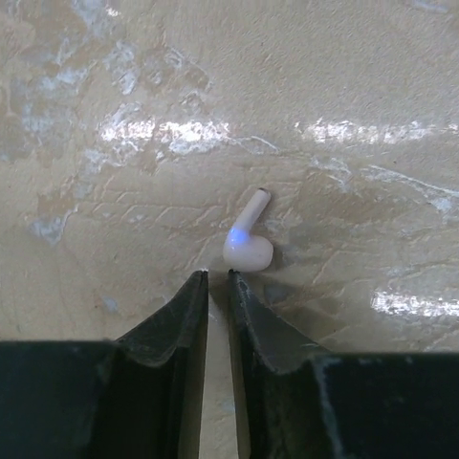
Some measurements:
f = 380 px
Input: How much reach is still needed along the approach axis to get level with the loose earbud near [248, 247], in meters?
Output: 0.008 meters
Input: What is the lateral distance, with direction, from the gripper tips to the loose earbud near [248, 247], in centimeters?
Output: right 1.2 centimeters
